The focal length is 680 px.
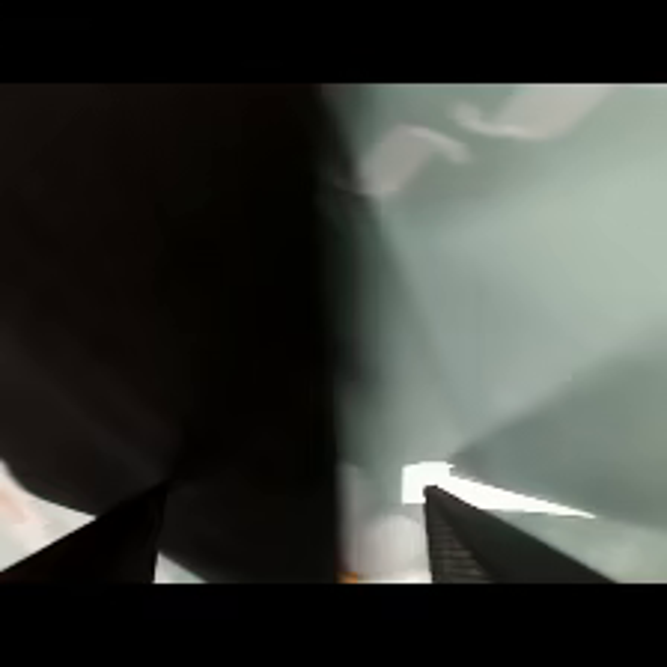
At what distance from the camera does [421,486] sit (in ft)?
0.600

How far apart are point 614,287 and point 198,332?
105 mm

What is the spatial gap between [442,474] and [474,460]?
0.49 inches

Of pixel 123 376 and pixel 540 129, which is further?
pixel 123 376

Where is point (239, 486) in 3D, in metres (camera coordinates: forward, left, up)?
(0.210, 0.015, -0.036)

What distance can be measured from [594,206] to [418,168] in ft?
0.113

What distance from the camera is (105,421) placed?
8.50 inches

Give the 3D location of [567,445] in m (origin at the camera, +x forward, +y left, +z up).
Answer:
(0.146, -0.059, -0.016)

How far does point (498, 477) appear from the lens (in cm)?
16.4

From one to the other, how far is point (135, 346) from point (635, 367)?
13.1 cm

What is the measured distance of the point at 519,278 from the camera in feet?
0.439

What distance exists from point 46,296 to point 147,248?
0.143 ft

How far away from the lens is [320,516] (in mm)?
207

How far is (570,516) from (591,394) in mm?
35

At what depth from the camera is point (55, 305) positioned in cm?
20.3

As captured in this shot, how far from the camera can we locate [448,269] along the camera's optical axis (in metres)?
0.143

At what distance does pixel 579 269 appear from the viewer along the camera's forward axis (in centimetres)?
12.5

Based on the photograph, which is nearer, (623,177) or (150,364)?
(623,177)

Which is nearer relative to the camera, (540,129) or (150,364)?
(540,129)

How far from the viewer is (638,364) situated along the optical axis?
0.411 feet

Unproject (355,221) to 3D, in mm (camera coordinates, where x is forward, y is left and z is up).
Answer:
(152, -15, 33)
